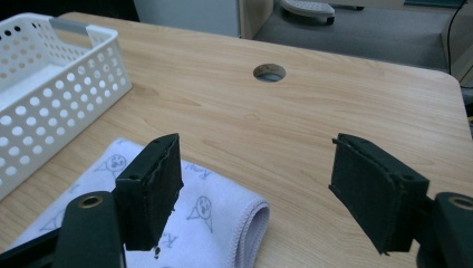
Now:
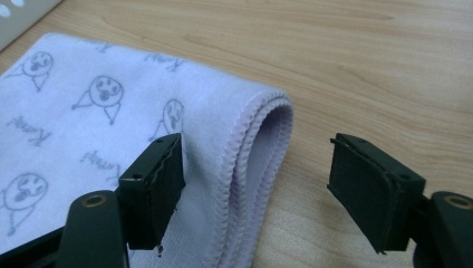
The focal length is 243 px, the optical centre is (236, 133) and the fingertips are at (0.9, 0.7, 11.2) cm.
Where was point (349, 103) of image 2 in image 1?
[306, 196]
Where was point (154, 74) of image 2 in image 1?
[191, 178]
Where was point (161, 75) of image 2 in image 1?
[195, 180]
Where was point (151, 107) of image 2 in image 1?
[188, 198]
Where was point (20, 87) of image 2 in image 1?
[105, 178]
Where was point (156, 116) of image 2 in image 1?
[192, 204]
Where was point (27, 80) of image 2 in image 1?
[109, 174]
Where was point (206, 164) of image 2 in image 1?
[224, 237]
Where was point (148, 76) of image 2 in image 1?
[188, 178]
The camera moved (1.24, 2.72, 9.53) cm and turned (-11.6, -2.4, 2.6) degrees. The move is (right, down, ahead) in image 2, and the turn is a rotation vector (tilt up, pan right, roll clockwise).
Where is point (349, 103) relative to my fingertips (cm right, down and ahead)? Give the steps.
Match in image 1: (306, 196)
Lens distortion: small
With the camera's turn undone = (306, 196) rotated by (11.6, 2.4, -2.6) degrees = (317, 143)
Shift in y = 143 - 103 = 40 px
Pixels from centre = 143 - 133 = 10 px
Depth = (focal length * move down - pixels from centre * move ahead) / shift = (243 * 2.72 - 10 * 9.53) / 40 = (660.96 - 95.3) / 40 = 565.66 / 40 = 14.1 cm
Right of the camera = (x - centre x) * depth / focal length = (349 - 236) * 14.1 / 243 = 6.6 cm
Down from the camera = (y - centre y) * depth / focal length = (103 - 133) * 14.1 / 243 = -1.7 cm
From the fingertips = (right, down, depth) - fingertips = (6.6, -1.7, 14.1) - (0.9, 0.7, 11.2) = (5.7, -2.4, 2.9) cm
Would the fingertips close on that exact spot? no
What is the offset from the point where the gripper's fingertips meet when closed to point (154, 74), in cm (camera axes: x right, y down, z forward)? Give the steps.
Match in image 1: (191, 178)
Lens distortion: small
With the camera's turn undone = (191, 178) rotated by (11.6, 2.4, -2.6) degrees = (203, 130)
Shift in y = 130 - 74 = 56 px
Pixels from centre = 130 - 133 = -3 px
Depth = (focal length * move down - pixels from centre * move ahead) / shift = (243 * 2.72 - (-3) * 9.53) / 56 = (660.96 - (-28.59)) / 56 = 689.55 / 56 = 12.3 cm
Right of the camera = (x - centre x) * depth / focal length = (154 - 236) * 12.3 / 243 = -4.2 cm
Down from the camera = (y - centre y) * depth / focal length = (74 - 133) * 12.3 / 243 = -3.0 cm
From the fingertips = (right, down, depth) - fingertips = (-4.2, -3.0, 12.3) - (0.9, 0.7, 11.2) = (-5.1, -3.7, 1.1) cm
Would the fingertips close on that exact spot? no
